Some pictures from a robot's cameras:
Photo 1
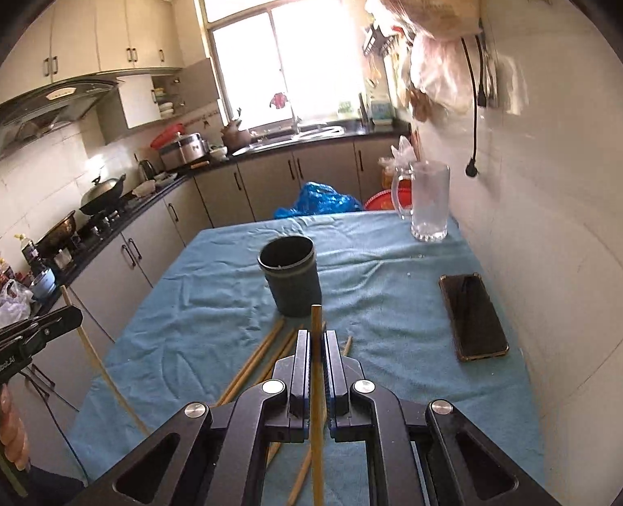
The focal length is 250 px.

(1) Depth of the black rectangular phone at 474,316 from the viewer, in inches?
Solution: around 12in
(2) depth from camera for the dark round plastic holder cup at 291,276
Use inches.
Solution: around 13in
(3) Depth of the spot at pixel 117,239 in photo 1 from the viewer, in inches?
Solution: around 36in
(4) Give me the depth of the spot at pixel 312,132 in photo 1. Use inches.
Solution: around 64in
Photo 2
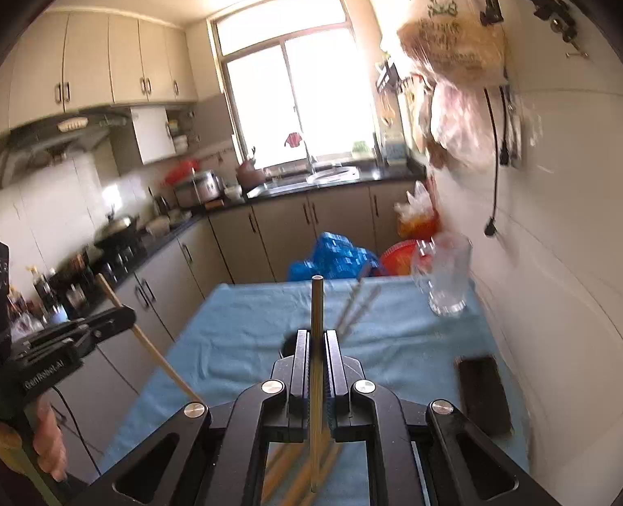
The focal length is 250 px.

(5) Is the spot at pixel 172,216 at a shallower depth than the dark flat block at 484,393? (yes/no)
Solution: no
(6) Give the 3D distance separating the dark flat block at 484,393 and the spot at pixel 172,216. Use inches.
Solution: around 73in
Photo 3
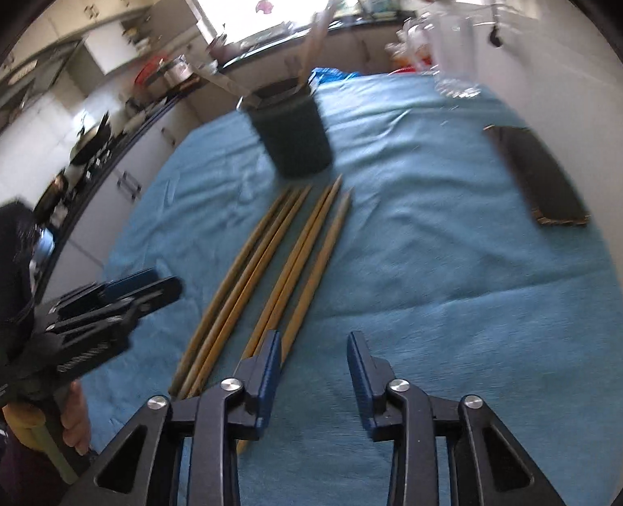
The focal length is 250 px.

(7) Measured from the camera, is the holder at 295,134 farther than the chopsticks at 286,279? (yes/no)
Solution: yes
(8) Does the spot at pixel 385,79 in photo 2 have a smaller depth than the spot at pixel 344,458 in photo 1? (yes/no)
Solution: no
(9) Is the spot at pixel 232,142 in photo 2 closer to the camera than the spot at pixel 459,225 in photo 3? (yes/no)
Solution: no
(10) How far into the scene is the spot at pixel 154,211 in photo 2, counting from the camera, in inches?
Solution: around 67in
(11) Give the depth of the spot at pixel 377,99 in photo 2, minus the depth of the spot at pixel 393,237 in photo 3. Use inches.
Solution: 53in
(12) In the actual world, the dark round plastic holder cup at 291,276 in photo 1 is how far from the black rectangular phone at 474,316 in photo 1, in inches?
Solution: around 11in
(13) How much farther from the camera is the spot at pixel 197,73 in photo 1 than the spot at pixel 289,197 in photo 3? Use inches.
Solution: 51in
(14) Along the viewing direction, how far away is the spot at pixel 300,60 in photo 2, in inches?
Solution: around 62in
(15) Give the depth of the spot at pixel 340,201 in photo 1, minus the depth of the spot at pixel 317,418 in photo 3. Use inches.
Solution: 28in
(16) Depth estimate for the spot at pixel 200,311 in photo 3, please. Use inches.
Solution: around 8in
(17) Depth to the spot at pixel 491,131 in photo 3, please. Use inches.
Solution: around 9in
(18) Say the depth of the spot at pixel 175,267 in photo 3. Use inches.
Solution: around 10in
